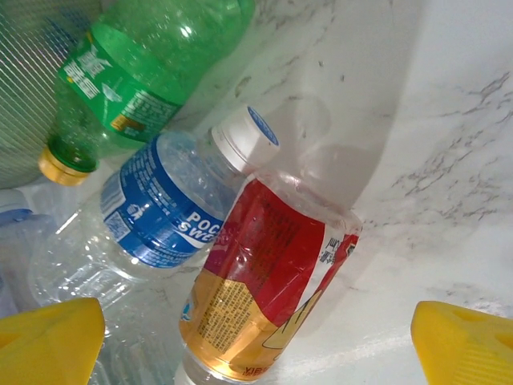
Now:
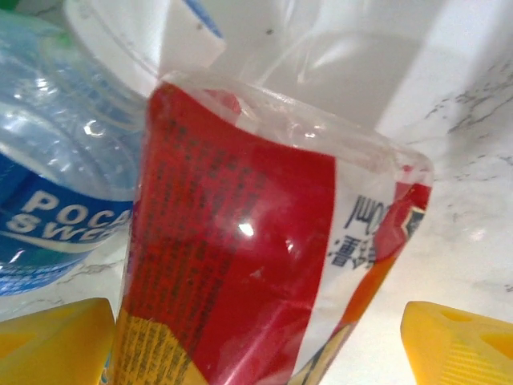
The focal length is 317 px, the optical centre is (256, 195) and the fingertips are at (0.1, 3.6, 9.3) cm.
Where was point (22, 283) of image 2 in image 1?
[168, 261]
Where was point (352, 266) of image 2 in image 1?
[326, 262]
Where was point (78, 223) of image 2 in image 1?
[204, 229]
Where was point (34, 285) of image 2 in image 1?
[172, 264]
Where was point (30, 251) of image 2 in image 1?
[181, 242]
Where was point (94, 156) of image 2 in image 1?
[215, 197]
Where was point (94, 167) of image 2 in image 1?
[215, 202]
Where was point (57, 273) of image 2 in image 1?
[183, 259]
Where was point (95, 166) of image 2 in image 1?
[215, 202]
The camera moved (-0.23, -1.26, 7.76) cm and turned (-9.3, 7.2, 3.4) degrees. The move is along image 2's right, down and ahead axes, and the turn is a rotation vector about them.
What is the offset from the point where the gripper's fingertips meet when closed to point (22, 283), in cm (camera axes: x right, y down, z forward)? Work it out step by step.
Same point in image 1: (168, 261)
Lens distortion: small
With the camera's turn undone = (168, 261) rotated by (9.3, -7.2, -3.4) degrees = (128, 217)
Shift in x = 128 - 22 = 106 px
Pixels from centre = 128 - 256 = -128 px
Depth = (focal length * move right - pixels from centre * move ahead) / shift = (317 * (-0.23) - (-128) * 7.76) / 106 = (-72.91 - (-993.28)) / 106 = 920.37 / 106 = 8.7 cm
Right of the camera = (x - centre x) * depth / focal length = (22 - 256) * 8.7 / 317 = -6.4 cm
Down from the camera = (y - centre y) * depth / focal length = (283 - 195) * 8.7 / 317 = 2.4 cm
From the fingertips = (right, down, depth) - fingertips = (-6.4, 2.4, 8.7) - (0.1, 3.6, 9.3) = (-6.5, -1.2, -0.6) cm
Between the fingers? no
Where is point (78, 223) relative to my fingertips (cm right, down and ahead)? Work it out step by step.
Same point in image 1: (204, 229)
Lens distortion: small
With the camera's turn undone = (204, 229) rotated by (9.3, -7.2, -3.4) degrees = (163, 182)
Shift in x = 163 - 78 = 85 px
Pixels from centre = 163 - 256 = -93 px
Depth = (focal length * move right - pixels from centre * move ahead) / shift = (317 * (-0.23) - (-93) * 7.76) / 85 = (-72.91 - (-721.68)) / 85 = 648.77 / 85 = 7.6 cm
Right of the camera = (x - centre x) * depth / focal length = (78 - 256) * 7.6 / 317 = -4.3 cm
Down from the camera = (y - centre y) * depth / focal length = (223 - 195) * 7.6 / 317 = 0.7 cm
From the fingertips = (right, down, depth) - fingertips = (-4.3, 0.7, 7.6) - (0.1, 3.6, 9.3) = (-4.4, -2.9, -1.7) cm
Between the fingers? no
